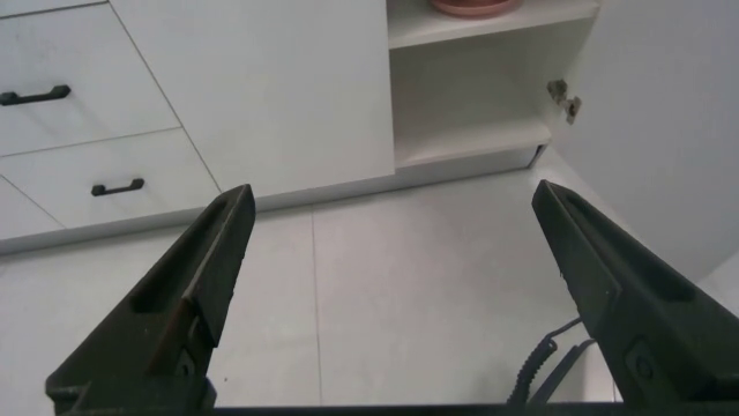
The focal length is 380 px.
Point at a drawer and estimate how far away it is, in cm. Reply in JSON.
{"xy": [58, 173], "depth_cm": 74.3}
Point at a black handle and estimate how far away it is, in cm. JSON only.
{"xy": [60, 91], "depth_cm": 60.2}
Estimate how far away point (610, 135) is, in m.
0.713
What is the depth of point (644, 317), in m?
0.078
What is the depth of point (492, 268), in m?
0.821
